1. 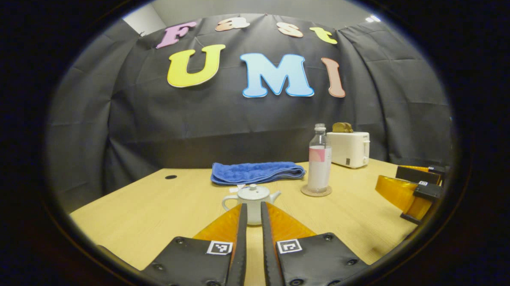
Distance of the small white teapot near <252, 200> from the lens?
214 millimeters

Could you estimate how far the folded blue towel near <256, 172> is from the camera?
513 millimeters

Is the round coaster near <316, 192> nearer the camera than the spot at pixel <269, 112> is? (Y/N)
Y

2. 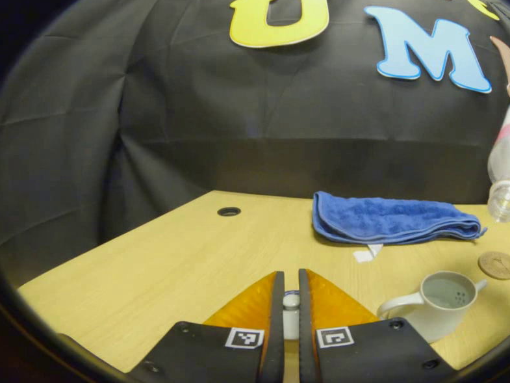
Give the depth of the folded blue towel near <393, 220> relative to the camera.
343 millimeters

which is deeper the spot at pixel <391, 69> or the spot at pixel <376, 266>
the spot at pixel <391, 69>

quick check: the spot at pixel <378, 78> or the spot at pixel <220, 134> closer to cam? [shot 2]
the spot at pixel <378, 78>

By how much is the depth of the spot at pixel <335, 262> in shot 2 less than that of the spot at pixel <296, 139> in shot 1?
399 millimeters

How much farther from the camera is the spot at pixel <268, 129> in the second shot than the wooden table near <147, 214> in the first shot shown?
331 millimeters

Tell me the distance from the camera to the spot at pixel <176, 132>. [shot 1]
628 millimeters

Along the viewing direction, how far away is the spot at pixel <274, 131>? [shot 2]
540 millimeters

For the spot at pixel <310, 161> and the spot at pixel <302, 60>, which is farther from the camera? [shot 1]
the spot at pixel <302, 60>

